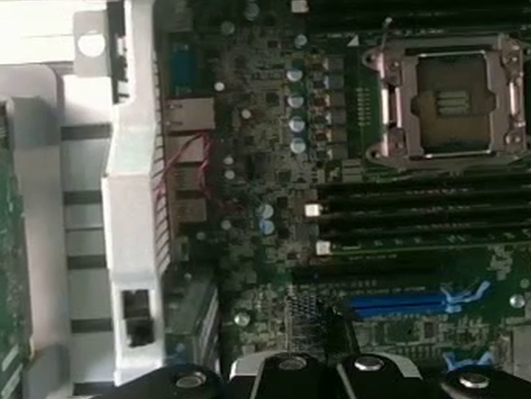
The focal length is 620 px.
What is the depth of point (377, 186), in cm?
35.9
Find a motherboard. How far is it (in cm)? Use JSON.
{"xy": [425, 144], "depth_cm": 35.9}
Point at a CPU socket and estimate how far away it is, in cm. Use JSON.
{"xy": [453, 89], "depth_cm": 36.0}
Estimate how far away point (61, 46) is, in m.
0.373
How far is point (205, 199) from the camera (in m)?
0.347
